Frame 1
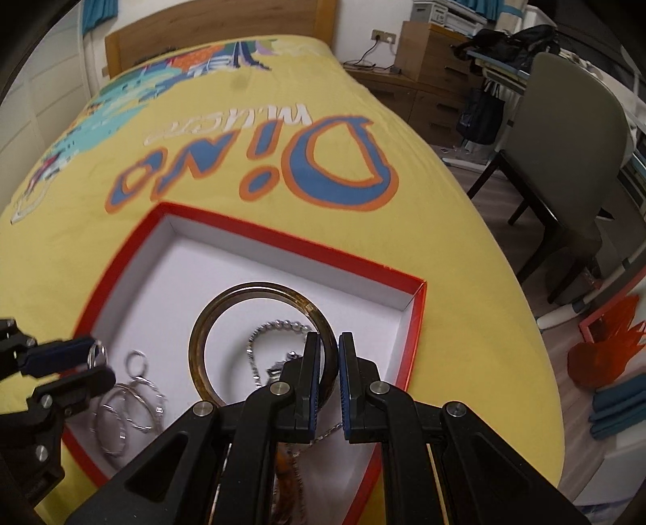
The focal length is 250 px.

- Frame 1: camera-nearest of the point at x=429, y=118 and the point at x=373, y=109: the point at x=373, y=109
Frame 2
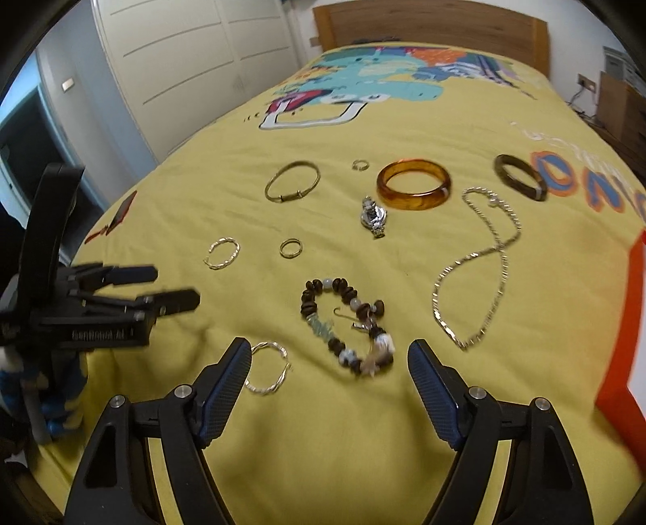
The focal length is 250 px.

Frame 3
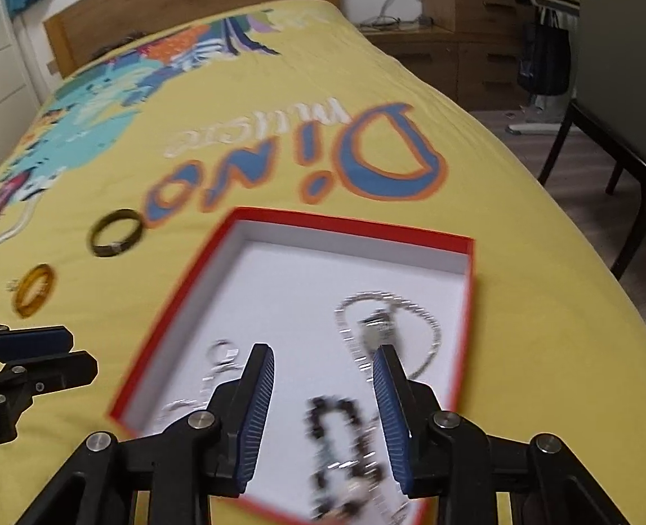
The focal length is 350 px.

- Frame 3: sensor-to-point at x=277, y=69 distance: 28.6 in
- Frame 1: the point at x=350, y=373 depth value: 3.5 in
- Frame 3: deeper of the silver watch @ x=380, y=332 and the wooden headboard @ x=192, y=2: the wooden headboard
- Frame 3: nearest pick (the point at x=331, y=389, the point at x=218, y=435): the point at x=218, y=435
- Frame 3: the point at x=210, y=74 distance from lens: 30.7 in
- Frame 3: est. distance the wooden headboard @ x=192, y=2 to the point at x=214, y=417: 73.5 in
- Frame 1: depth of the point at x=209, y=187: 8.5 in
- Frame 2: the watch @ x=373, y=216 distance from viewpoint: 8.4 in
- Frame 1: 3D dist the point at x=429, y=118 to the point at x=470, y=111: 11.3 in
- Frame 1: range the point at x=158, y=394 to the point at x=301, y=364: 4.4 in
